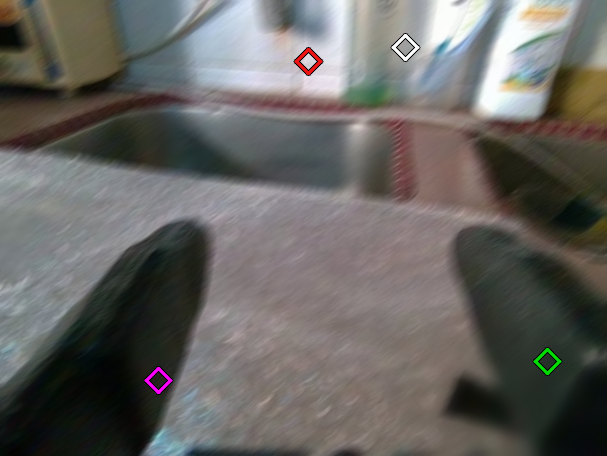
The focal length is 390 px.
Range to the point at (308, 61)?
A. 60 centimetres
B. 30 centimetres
A
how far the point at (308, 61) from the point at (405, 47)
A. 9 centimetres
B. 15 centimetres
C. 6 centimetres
B
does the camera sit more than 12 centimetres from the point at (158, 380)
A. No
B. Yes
A
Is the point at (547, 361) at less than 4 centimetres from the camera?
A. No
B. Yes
A
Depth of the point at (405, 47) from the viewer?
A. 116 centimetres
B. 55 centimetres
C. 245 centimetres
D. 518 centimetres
B
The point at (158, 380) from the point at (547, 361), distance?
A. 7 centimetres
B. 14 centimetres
A
